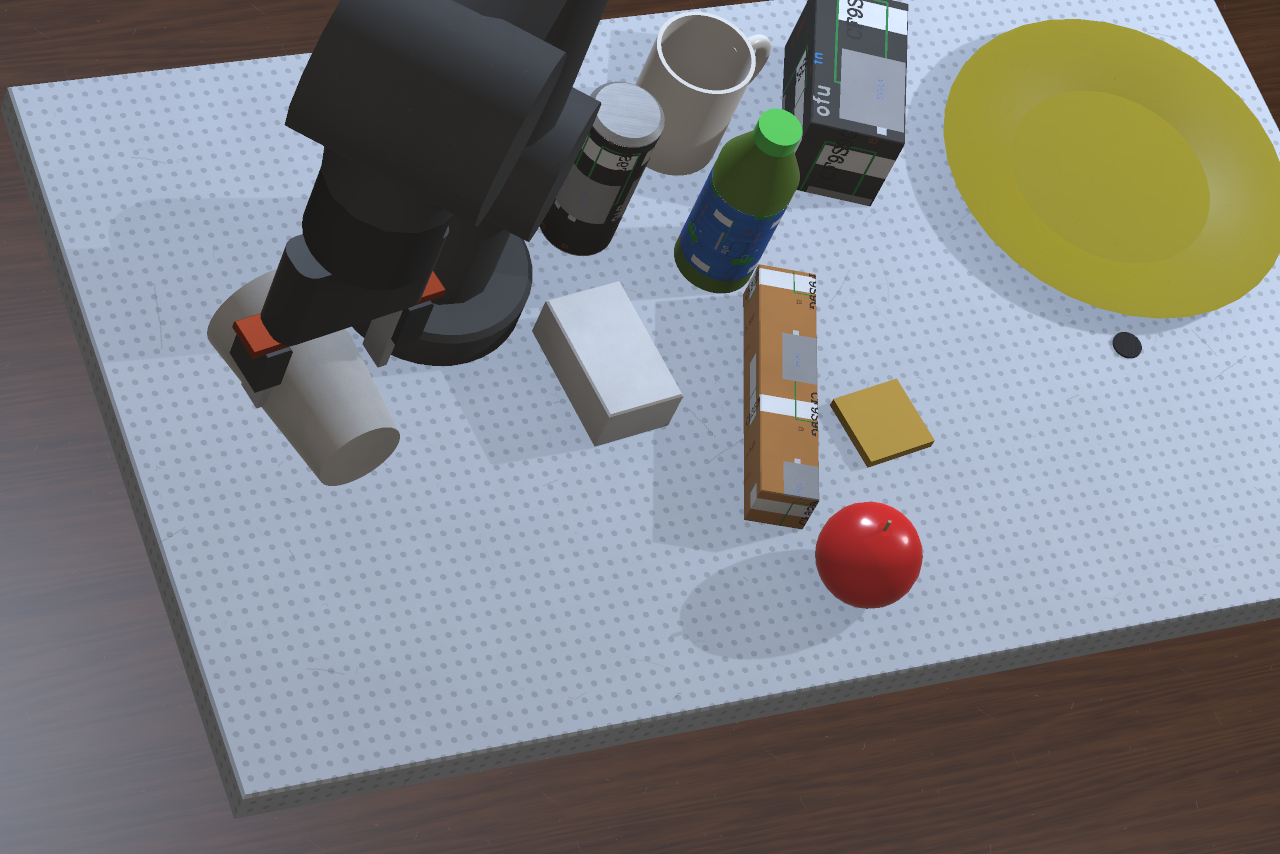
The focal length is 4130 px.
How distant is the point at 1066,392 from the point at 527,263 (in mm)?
396

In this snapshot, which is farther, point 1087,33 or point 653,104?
point 1087,33

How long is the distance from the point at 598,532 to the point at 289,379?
446 millimetres

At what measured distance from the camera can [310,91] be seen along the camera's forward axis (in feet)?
6.81

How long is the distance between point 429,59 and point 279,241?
691mm

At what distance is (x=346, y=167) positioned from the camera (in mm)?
2128

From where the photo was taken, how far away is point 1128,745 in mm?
3829

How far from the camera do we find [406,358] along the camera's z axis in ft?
8.89

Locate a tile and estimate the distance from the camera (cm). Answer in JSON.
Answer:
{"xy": [882, 423], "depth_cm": 278.9}

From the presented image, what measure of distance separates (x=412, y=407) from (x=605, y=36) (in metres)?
0.36

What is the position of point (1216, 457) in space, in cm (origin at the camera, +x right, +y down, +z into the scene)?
(39.9, 2.1, 286.5)

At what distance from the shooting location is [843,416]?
2784 mm

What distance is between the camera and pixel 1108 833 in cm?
377.0

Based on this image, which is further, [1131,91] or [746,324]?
[1131,91]

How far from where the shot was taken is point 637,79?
2.85 m

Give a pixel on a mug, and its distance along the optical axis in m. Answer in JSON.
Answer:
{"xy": [698, 86], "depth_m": 2.885}

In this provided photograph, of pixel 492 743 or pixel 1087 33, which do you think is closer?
pixel 492 743

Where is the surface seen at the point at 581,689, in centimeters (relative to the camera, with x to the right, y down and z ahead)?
(-3.7, 16.6, 261.8)

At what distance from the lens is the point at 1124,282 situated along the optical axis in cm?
291.4
